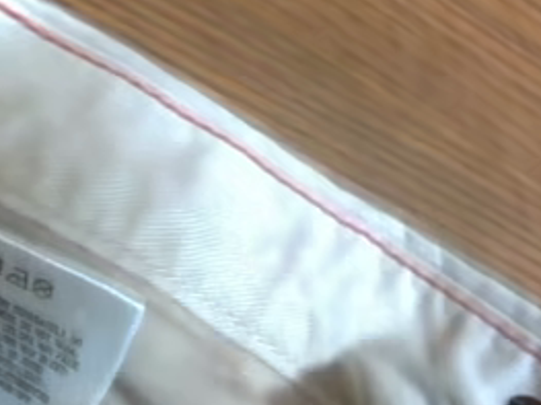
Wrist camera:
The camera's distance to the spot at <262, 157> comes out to 5.9in.
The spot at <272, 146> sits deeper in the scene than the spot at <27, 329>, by 1.1in.
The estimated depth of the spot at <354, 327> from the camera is 5.8in.
